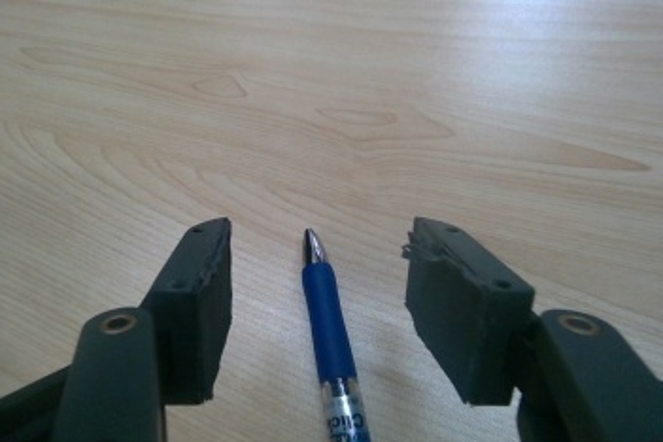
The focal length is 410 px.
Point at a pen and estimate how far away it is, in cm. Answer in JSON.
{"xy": [344, 410], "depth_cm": 11.8}
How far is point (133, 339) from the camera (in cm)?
6.4
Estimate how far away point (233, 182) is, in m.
0.177
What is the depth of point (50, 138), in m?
0.205
